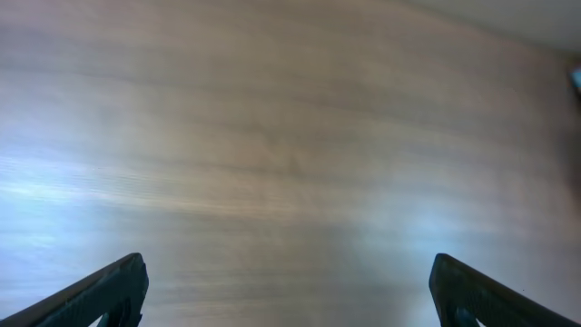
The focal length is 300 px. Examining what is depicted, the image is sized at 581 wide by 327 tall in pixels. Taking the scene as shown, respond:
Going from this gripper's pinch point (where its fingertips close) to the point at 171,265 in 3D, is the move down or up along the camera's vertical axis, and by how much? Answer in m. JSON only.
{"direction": "down", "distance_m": 0.064}

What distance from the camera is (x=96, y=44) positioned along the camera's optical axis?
32.3cm

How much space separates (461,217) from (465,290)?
15.21 inches

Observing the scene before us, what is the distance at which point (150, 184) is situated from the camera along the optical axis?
0.297 m

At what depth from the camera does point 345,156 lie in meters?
0.379

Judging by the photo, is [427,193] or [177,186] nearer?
[177,186]

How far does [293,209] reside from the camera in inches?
13.26

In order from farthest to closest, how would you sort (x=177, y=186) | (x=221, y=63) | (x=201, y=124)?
(x=221, y=63) → (x=201, y=124) → (x=177, y=186)

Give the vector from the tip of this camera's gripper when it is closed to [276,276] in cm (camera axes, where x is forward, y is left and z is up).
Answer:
(21.4, 1.4, -8.4)

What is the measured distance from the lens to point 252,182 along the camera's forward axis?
13.05 inches

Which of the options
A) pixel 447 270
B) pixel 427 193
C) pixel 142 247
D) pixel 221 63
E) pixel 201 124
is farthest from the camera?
pixel 427 193

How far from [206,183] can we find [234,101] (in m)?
0.106

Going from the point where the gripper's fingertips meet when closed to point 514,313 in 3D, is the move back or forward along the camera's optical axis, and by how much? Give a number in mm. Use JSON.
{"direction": "back", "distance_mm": 34}

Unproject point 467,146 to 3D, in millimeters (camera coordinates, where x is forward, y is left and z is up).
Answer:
(453, -272, 27)

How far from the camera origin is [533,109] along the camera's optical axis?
0.535 meters

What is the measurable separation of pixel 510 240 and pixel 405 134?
0.219m

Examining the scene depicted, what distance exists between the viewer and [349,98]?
0.409 meters

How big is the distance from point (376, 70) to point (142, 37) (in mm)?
318

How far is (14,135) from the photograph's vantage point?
273mm

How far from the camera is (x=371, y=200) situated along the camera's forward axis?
0.372 meters

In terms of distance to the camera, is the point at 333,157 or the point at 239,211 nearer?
the point at 239,211

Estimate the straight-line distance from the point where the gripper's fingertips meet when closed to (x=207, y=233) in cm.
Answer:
22.5

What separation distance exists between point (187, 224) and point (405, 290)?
0.862 feet

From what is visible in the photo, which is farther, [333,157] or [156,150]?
[333,157]

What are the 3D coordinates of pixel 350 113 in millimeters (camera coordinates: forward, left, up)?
(402, -81, 70)

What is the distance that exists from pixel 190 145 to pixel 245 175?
0.224ft

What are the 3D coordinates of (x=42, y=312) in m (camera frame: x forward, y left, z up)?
(0.059, 0.050, -0.030)
